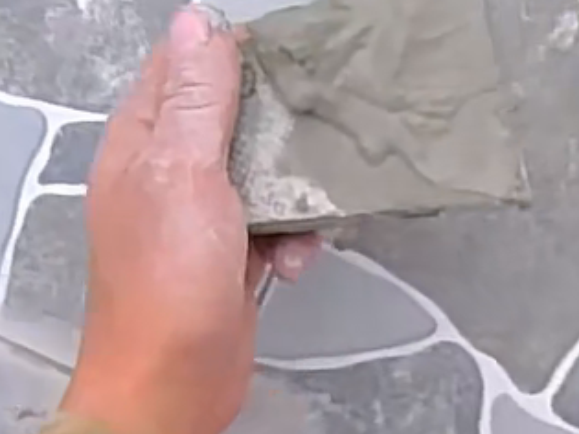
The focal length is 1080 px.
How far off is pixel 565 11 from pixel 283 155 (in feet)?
0.506

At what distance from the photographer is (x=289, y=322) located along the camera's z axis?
0.432 meters

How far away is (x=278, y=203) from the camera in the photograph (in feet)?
1.086

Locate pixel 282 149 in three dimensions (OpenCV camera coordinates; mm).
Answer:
(-2, -21, 334)

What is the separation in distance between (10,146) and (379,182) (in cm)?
18.0

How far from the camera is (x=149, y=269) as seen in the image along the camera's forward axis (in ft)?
1.015

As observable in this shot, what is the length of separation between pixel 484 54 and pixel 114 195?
0.378 feet

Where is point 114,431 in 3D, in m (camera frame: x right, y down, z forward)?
(-0.050, 0.061, 0.305)

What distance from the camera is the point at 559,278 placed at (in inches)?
16.74

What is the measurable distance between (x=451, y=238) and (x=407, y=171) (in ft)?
0.357

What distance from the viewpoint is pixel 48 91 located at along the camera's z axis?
435 mm

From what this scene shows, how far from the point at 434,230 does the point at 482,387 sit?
63mm

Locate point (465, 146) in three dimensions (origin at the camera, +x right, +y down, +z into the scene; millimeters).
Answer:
(51, -21, 315)

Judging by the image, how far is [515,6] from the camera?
42.4 cm

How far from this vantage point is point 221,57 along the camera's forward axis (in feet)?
1.082

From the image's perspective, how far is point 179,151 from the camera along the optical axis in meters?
0.309

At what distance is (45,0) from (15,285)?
0.118m

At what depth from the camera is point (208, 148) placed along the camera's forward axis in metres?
0.315
